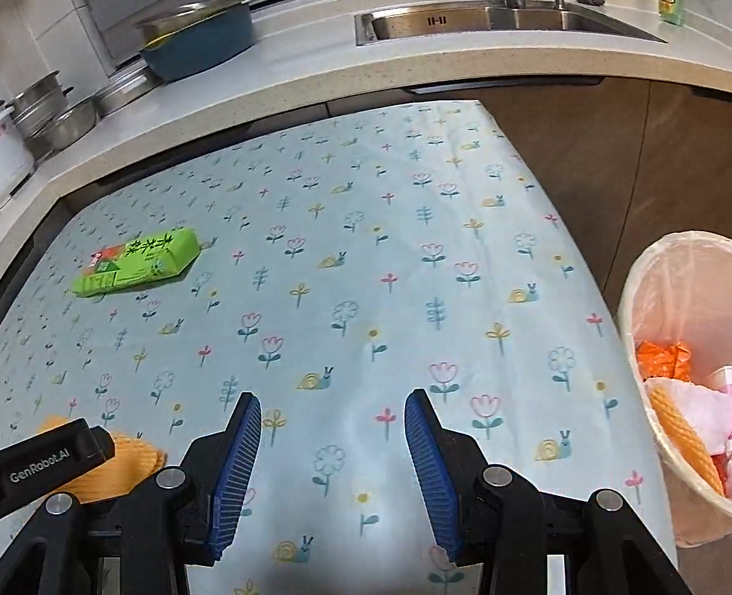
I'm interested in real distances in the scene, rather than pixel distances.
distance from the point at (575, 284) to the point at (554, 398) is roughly 0.08 metres
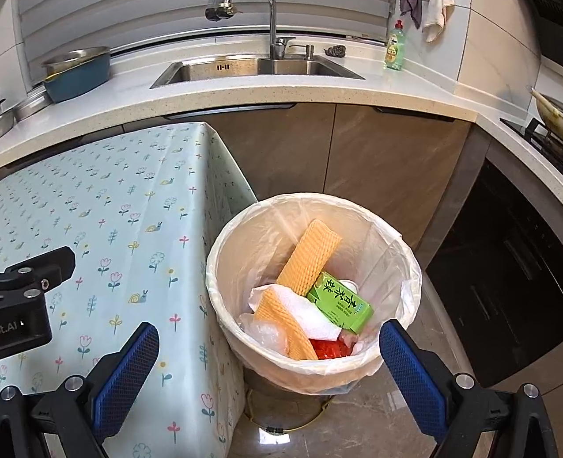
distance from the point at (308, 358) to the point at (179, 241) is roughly 0.20 metres
